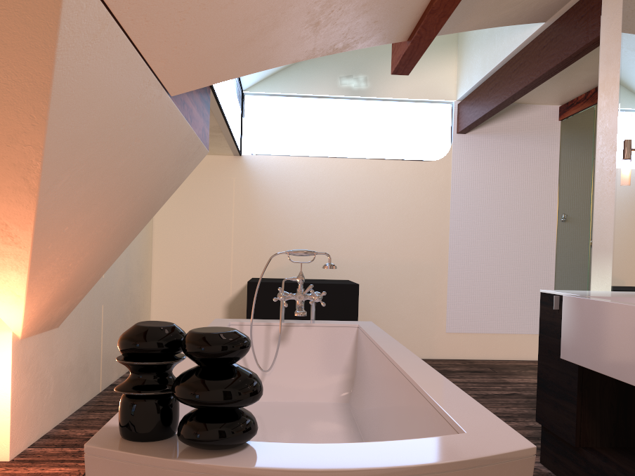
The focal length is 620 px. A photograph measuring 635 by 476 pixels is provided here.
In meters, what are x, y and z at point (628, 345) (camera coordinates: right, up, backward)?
(1.05, -0.36, -2.08)

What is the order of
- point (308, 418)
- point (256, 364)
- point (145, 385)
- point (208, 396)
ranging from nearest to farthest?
1. point (208, 396)
2. point (145, 385)
3. point (308, 418)
4. point (256, 364)

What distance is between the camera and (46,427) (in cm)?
330

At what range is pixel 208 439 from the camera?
1007mm

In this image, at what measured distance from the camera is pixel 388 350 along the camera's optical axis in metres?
2.21

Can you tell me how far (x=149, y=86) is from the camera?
81.2 inches

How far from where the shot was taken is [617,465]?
2.37 meters

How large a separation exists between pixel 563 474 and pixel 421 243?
342cm

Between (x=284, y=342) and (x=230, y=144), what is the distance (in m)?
2.72

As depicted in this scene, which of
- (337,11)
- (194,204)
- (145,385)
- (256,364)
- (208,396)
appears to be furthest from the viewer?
(194,204)

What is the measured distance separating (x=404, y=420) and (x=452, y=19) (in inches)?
84.5

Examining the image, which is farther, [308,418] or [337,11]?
[308,418]

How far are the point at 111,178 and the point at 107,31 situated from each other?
2.96ft

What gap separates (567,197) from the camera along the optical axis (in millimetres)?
5893

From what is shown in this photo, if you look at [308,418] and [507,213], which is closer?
[308,418]

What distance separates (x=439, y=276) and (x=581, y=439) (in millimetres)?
3453

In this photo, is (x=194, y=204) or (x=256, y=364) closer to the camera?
(x=256, y=364)

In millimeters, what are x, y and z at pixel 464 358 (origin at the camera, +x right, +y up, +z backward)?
(1442, -1180, -6028)

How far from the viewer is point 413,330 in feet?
19.7

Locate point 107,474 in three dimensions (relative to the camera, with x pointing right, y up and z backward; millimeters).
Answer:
(-360, -407, -1056)

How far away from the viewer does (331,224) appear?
5970 millimetres

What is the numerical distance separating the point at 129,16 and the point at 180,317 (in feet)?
14.9

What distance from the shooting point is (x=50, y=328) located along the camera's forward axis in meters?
3.30
